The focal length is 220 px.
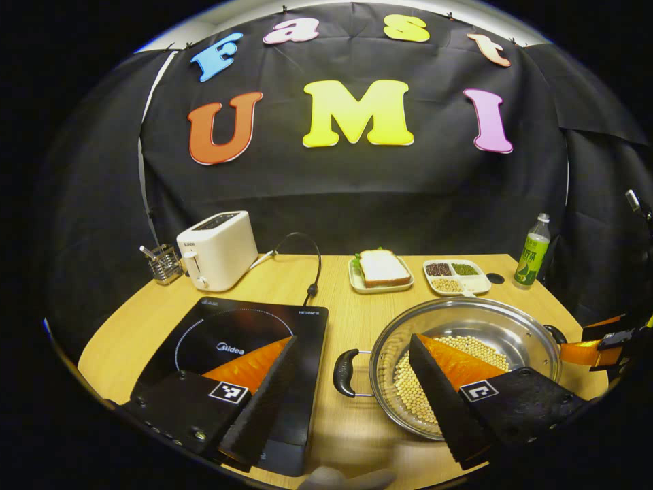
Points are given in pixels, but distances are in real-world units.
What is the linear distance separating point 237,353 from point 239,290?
0.252m

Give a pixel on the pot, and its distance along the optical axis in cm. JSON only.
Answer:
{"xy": [469, 340], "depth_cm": 25.3}

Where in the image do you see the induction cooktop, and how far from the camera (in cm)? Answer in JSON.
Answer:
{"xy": [244, 348], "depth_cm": 25.5}

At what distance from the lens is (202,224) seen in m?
0.488

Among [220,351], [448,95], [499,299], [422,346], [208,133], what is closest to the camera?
[422,346]

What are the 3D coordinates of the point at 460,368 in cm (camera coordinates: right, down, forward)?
(6.8, 7.6, 8.2)

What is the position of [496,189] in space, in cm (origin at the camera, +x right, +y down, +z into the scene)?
(56.1, -22.1, 54.5)

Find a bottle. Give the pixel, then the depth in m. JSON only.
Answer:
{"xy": [533, 250], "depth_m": 0.316}

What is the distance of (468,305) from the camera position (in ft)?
0.891

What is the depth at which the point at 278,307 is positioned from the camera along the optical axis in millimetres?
344

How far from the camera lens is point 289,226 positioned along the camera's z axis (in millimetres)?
685

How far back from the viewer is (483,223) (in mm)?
597

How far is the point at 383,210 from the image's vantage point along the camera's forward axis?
25.03 inches

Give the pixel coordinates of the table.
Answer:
[346,435]

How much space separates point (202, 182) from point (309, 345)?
2.310 feet

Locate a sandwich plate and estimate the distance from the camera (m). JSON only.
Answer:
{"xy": [381, 270], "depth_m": 0.462}

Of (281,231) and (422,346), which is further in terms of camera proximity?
(281,231)

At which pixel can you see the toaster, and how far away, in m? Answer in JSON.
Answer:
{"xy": [218, 248], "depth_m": 0.438}

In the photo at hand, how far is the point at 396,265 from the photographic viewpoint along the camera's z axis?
47.7 centimetres

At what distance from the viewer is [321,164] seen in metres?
0.609

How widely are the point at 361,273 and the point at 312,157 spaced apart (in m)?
0.409

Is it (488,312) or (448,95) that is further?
(448,95)

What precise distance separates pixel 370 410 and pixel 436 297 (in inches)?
11.62
